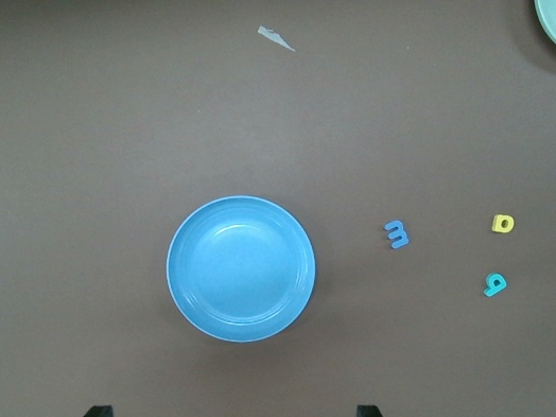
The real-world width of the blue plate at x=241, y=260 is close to 19.6 cm.
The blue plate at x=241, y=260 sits 56.4 cm from the camera.
